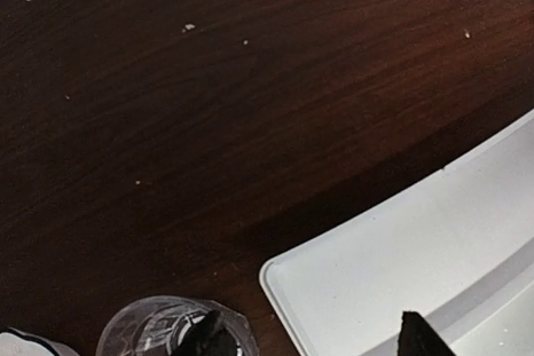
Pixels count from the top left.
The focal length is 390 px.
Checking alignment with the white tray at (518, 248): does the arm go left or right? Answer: Should be right.
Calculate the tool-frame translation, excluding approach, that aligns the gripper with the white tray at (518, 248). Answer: You'd move 15.9 centimetres right and 10.4 centimetres down.
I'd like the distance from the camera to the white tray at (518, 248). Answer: Somewhere near 26.0 centimetres.
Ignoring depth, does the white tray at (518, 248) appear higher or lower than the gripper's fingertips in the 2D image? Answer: The white tray at (518, 248) is higher in the 2D image.
